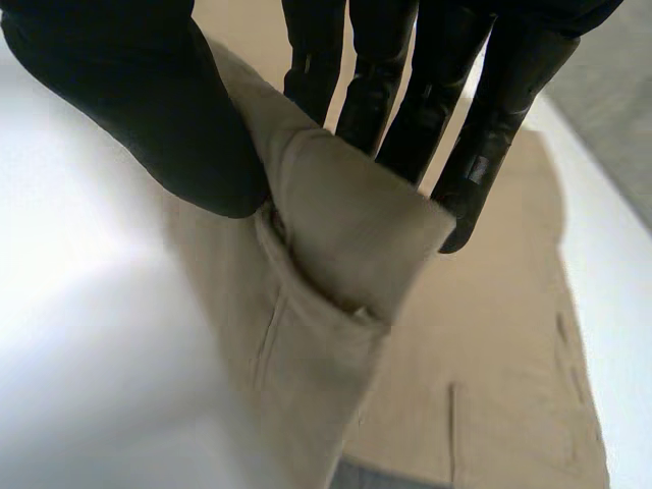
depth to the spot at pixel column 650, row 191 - 597 mm.
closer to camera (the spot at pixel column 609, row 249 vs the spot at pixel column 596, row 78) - The spot at pixel column 609, row 249.
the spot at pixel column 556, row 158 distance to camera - 591 mm.
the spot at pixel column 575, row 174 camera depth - 587 mm.
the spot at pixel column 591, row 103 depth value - 642 mm.
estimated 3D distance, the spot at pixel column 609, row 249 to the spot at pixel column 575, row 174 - 128 mm.
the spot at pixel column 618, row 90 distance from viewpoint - 611 mm.
